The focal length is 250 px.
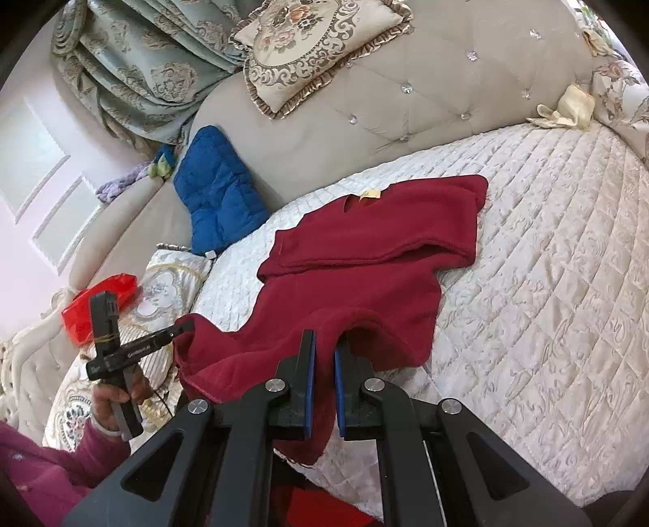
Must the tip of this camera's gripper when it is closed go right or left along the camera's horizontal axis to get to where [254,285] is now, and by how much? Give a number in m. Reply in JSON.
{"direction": "left", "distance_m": 0.157}

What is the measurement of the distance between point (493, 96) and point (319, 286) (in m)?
0.50

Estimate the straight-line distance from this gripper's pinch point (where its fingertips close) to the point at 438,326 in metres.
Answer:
0.14

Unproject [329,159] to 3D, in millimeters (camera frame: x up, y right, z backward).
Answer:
(291, 15, -612)

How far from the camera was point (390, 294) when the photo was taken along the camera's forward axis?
0.752 ft

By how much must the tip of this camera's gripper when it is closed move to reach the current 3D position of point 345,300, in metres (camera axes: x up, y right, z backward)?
(-0.001, 0.026, -0.177)

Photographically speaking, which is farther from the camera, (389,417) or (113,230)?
(113,230)

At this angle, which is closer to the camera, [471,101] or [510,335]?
[510,335]

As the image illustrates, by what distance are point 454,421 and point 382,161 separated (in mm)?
584

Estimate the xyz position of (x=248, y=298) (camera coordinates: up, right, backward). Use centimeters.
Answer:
(-6.2, -16.4, -52.7)

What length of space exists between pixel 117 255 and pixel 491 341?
3.909 ft

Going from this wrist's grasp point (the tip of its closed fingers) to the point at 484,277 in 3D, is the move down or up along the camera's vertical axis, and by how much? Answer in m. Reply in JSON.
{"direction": "up", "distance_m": 0.029}

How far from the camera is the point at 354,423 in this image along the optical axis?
0.205 feet

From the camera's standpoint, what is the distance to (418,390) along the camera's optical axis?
18.4 cm

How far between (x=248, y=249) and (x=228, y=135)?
1.324 feet

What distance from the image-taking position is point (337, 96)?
478 millimetres

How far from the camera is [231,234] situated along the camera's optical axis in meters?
0.85

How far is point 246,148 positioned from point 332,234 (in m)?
0.53

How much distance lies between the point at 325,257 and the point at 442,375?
0.25m

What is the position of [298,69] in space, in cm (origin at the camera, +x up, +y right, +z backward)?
(46.2, -5.8, -43.8)

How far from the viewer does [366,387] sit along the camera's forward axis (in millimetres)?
74

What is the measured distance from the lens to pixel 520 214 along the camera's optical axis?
0.726 feet

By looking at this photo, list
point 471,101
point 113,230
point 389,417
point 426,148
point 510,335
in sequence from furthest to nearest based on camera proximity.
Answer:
point 113,230 > point 426,148 > point 471,101 > point 510,335 > point 389,417

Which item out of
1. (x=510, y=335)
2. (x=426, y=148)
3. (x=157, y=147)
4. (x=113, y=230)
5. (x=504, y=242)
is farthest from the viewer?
(x=157, y=147)

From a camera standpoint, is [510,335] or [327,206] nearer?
[510,335]

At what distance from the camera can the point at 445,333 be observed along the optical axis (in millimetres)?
204

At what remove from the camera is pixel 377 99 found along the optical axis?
1.437ft
